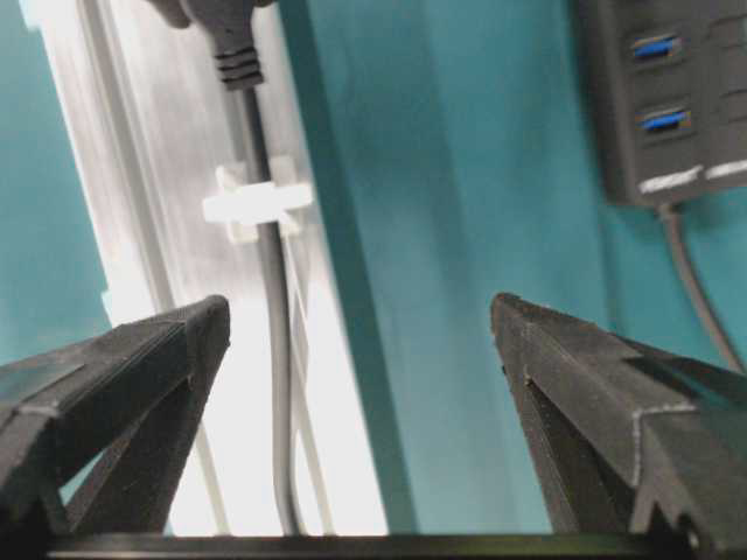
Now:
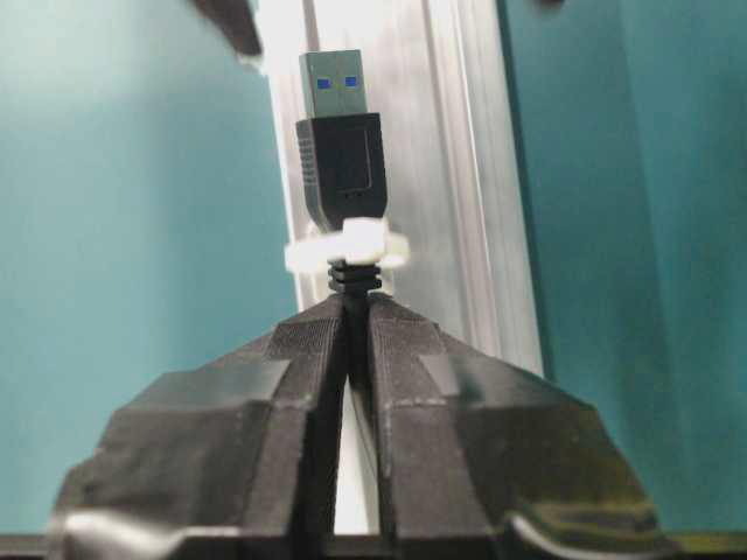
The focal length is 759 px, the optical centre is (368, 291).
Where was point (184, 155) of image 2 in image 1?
out of view
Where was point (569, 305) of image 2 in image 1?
out of view
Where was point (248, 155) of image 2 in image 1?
out of view
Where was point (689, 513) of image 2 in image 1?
[444, 135]
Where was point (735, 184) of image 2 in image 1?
out of view
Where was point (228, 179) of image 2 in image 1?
out of view
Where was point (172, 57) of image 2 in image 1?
out of view
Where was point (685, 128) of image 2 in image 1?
out of view
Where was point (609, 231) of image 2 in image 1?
out of view
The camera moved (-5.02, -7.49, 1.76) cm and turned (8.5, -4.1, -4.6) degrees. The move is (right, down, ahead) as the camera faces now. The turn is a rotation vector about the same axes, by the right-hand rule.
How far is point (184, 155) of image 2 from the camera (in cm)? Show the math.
Match in image 1: out of view, so can't triangulate
Depth by eye ≈ 21.7 cm
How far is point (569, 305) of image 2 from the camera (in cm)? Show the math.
Match in image 1: out of view, so can't triangulate
Depth by eye ≈ 21.9 cm
